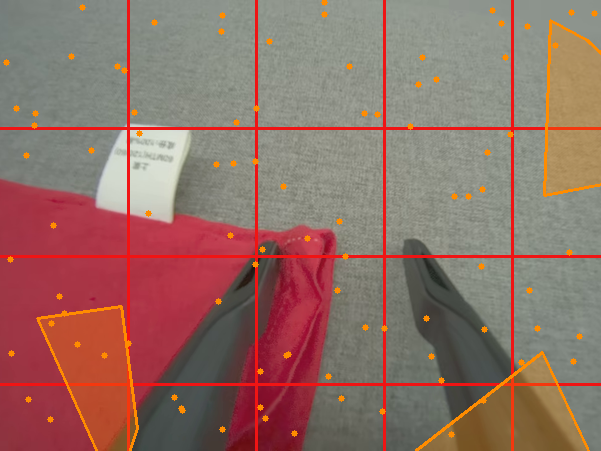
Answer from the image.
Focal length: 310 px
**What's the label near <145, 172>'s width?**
2.5 cm wide.

